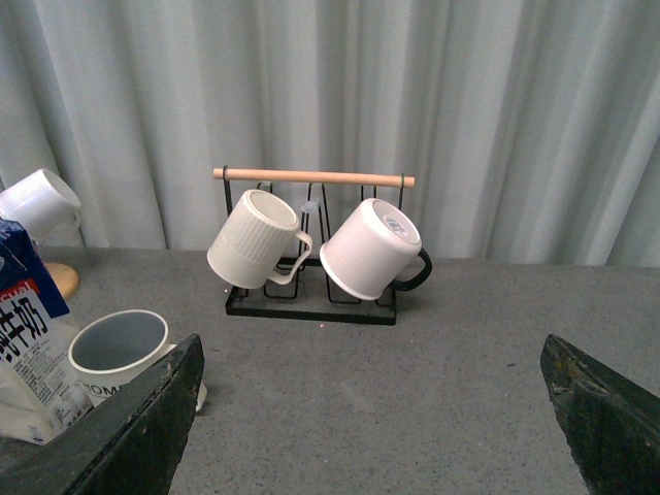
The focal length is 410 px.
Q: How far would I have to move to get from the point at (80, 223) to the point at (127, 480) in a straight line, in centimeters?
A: 73.5 cm
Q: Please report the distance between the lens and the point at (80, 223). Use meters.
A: 0.688 m
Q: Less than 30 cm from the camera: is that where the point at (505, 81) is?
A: no
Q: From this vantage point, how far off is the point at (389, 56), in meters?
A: 0.550 m
